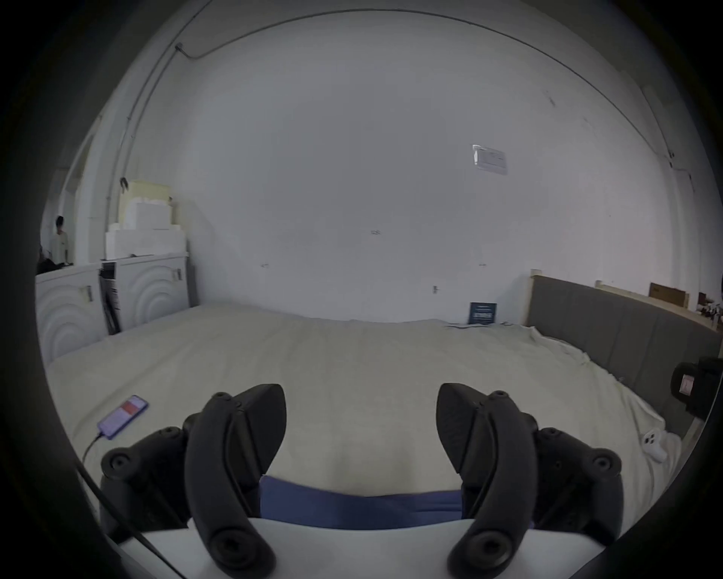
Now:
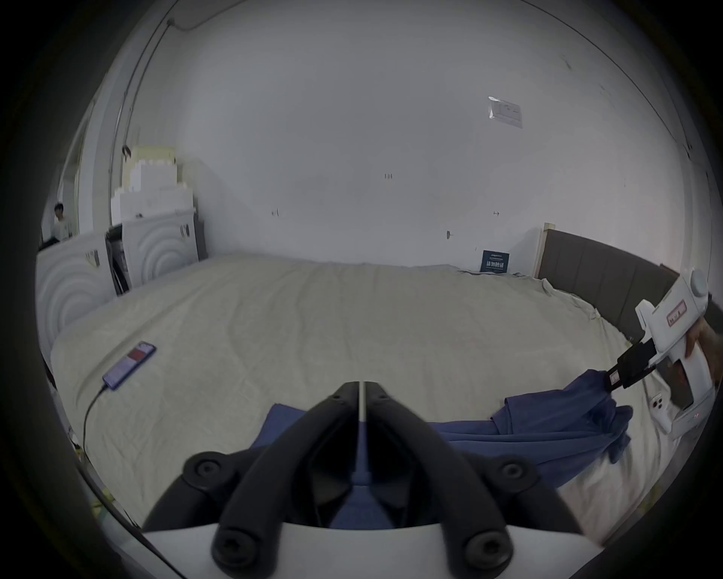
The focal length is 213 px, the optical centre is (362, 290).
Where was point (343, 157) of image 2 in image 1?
[333, 213]
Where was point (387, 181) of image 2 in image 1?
[375, 237]
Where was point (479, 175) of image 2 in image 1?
[465, 228]
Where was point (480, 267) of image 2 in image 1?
[467, 320]
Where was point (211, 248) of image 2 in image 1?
[202, 295]
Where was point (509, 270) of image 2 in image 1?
[497, 320]
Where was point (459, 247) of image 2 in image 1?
[446, 301]
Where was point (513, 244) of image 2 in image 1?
[500, 293]
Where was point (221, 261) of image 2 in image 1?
[211, 310]
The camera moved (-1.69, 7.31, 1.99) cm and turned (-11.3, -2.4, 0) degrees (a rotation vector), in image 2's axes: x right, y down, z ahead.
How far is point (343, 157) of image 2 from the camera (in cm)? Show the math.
Match in image 1: (333, 213)
Lens distortion: too large to triangulate
Depth by eye ~ 98.3 cm
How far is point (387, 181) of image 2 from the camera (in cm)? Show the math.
Match in image 1: (375, 237)
Lens distortion: too large to triangulate
Depth by eye ~ 100.5 cm
